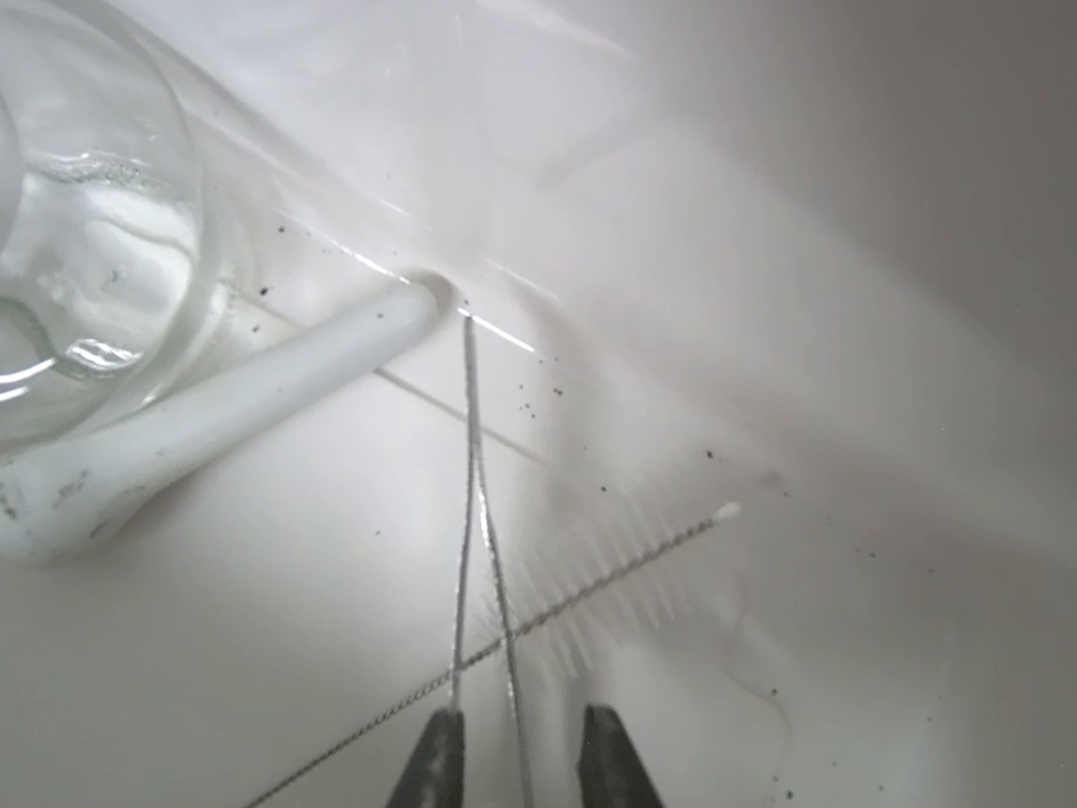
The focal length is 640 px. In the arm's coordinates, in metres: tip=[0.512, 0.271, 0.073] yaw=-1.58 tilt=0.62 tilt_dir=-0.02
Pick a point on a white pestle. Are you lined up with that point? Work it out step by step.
White pestle: at (56, 497)
Going straight down, the gripper lands at: (516, 676)
Error right in the picture ≈ -0.089 m
Error up in the picture ≈ 0.036 m
Picture right, in the arm's axes = (cos(yaw), sin(yaw)) = (cos(-1.58), sin(-1.58)) = (-0.009, -1.000)
Picture up, in the arm's axes = (-sin(yaw), cos(yaw)) = (1.000, -0.009)
Move = error right * picture right + error up * picture up = -0.089 * (-0.009, -1.000) + 0.036 * (1.000, -0.009) = (0.037, 0.089) m
Target = tip + move = (0.512, 0.271) + (0.037, 0.089) = (0.549, 0.360) m
Length of the move = sqrt(0.037^2 + 0.089^2) = 0.096 m
Lined up (within 0.02 m)? 0.096 >= 0.02, so no
